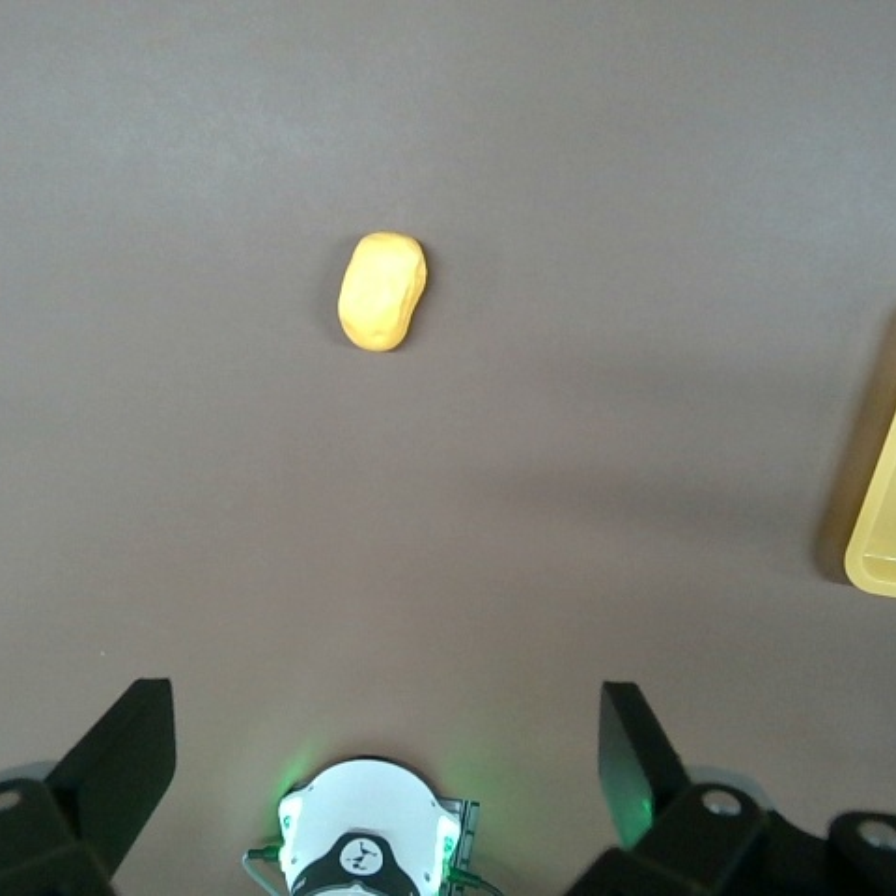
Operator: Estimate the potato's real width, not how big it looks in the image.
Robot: 6.1 cm
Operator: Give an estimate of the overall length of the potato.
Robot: 9.7 cm
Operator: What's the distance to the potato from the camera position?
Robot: 55.5 cm
